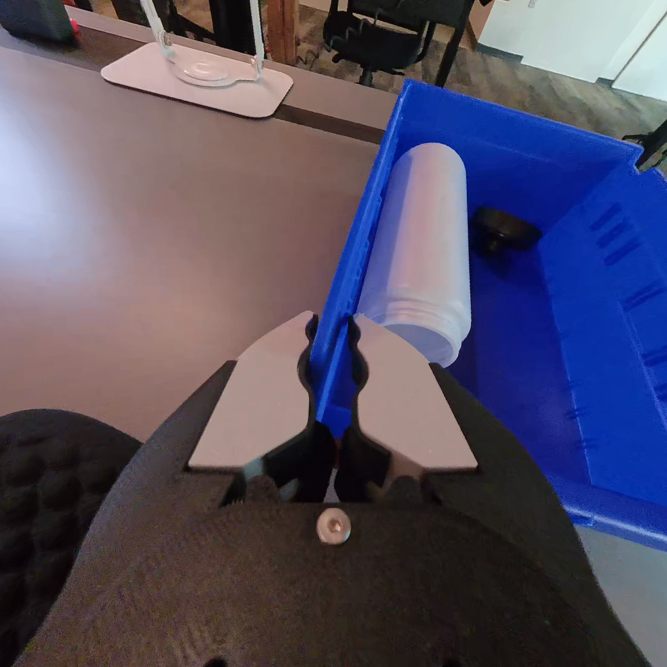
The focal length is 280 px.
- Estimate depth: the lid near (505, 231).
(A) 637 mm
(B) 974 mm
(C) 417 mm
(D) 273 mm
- D
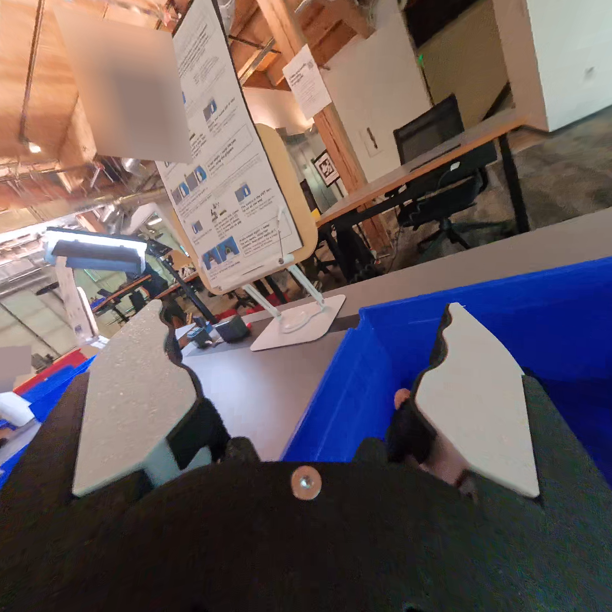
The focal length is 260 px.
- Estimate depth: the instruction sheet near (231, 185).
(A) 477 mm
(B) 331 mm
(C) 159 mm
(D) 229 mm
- A
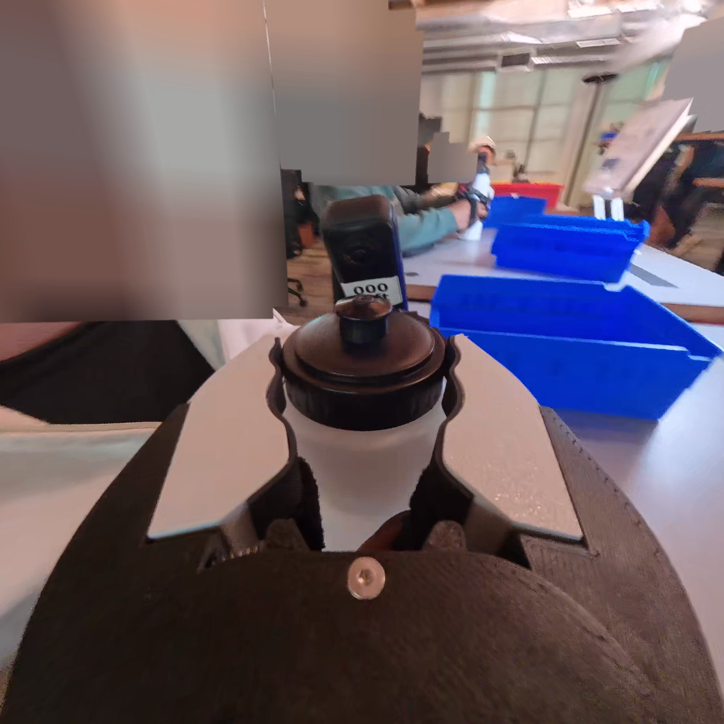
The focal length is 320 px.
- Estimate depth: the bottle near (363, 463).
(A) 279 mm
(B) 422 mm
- A
